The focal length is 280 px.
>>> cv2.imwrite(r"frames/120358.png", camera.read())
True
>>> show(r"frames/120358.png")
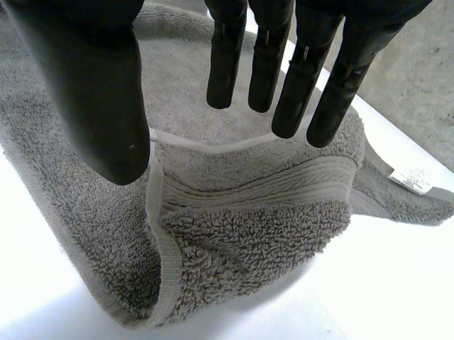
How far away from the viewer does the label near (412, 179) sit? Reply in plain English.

The label near (412, 179) sits 11.5 inches from the camera.

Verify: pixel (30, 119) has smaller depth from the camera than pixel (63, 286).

no

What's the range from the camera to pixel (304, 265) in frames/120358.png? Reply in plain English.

The estimated depth of pixel (304, 265) in frames/120358.png from the camera is 7.6 inches.

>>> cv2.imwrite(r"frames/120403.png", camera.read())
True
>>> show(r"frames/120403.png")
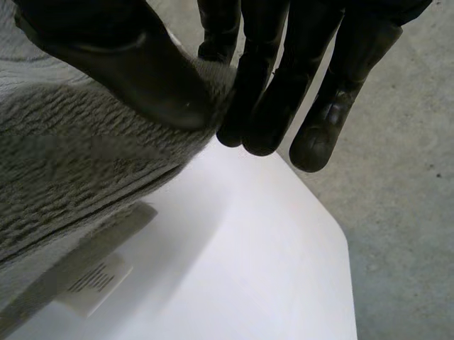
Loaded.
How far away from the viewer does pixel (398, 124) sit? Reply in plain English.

The distance between the lens and pixel (398, 124) is 20.6 inches.

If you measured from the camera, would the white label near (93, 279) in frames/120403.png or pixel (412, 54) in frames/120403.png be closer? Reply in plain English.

In the depth comparison of the white label near (93, 279) in frames/120403.png and pixel (412, 54) in frames/120403.png, the closer one is the white label near (93, 279) in frames/120403.png.

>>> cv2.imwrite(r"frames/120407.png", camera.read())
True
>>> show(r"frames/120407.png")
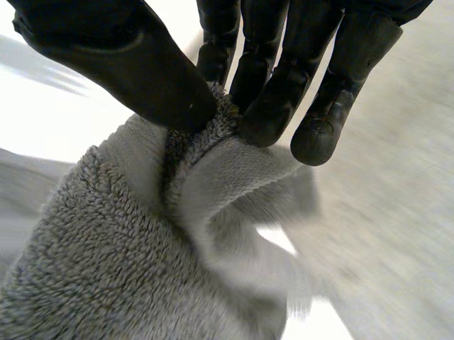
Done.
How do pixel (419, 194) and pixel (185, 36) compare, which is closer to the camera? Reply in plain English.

Pixel (419, 194) and pixel (185, 36) differ in depth, and the closer of them is pixel (419, 194).

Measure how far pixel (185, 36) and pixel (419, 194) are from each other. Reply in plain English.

A straight line from pixel (185, 36) to pixel (419, 194) would be 29.7 inches long.

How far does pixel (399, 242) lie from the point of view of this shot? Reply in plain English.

Judging by eye, pixel (399, 242) is 20.9 inches from the camera.

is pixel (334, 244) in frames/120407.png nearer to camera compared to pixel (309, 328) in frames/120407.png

no

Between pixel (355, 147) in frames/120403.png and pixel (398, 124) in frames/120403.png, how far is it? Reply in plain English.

Pixel (398, 124) in frames/120403.png and pixel (355, 147) in frames/120403.png are 3.3 inches apart.

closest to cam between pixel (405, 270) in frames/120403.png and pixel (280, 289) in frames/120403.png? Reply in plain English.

Looking at pixel (405, 270) in frames/120403.png and pixel (280, 289) in frames/120403.png, what sits nearer the lens is pixel (280, 289) in frames/120403.png.

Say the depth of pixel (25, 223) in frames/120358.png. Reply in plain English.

The distance from the camera to pixel (25, 223) in frames/120358.png is 5.3 inches.

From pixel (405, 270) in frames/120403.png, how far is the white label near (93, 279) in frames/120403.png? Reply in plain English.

The white label near (93, 279) in frames/120403.png lies at a distance from pixel (405, 270) in frames/120403.png of about 25.8 inches.

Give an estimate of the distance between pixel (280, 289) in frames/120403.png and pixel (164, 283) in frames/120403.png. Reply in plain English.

Straight-line distance, pixel (280, 289) in frames/120403.png to pixel (164, 283) in frames/120403.png: 6.4 inches.

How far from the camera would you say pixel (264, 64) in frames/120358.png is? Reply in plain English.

From where the picture was taken, pixel (264, 64) in frames/120358.png is about 6.0 inches away.

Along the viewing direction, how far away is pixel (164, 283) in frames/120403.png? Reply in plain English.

Pixel (164, 283) in frames/120403.png appears at a camera distance of 8.3 inches.

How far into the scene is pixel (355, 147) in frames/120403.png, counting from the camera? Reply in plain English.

The picture puts pixel (355, 147) in frames/120403.png at a depth of 22.0 inches.

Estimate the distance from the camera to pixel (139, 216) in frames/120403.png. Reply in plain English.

The picture puts pixel (139, 216) in frames/120403.png at a depth of 8.9 inches.

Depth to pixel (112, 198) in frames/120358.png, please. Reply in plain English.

Measured from the camera, pixel (112, 198) in frames/120358.png is 6.2 inches away.

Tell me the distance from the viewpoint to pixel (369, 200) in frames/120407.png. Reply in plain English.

The camera is separated from pixel (369, 200) in frames/120407.png by 22.4 inches.

